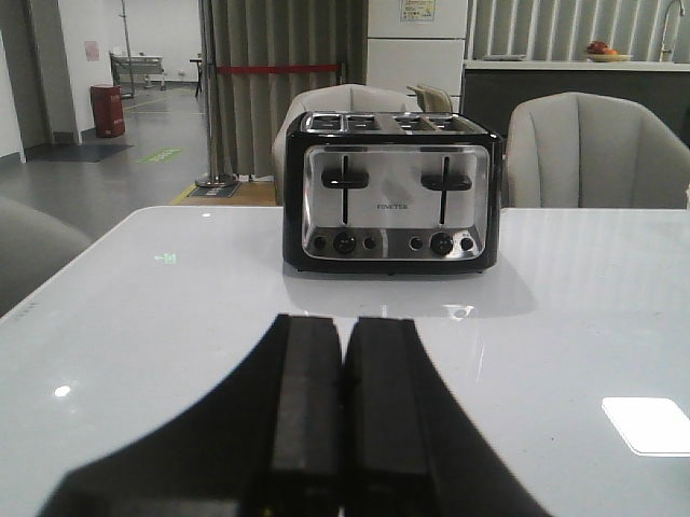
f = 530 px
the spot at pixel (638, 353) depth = 500 millimetres
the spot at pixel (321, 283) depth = 638 millimetres
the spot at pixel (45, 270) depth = 694 millimetres
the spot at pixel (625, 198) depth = 1445 millimetres
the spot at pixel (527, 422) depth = 404 millimetres
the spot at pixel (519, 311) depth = 577 millimetres
